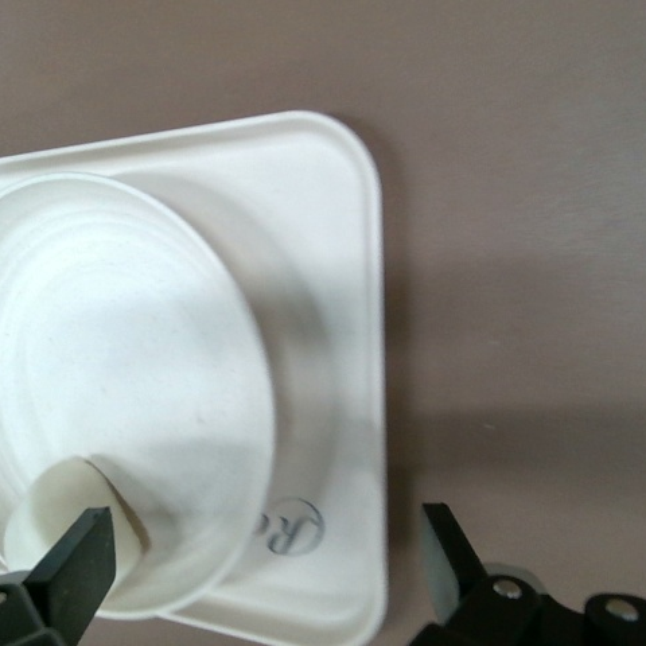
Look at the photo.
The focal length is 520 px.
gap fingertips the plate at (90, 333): 0.145 m
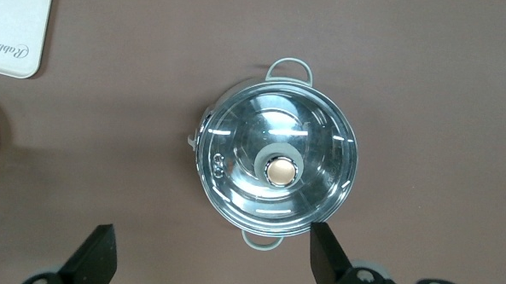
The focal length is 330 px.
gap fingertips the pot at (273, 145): 0.309 m
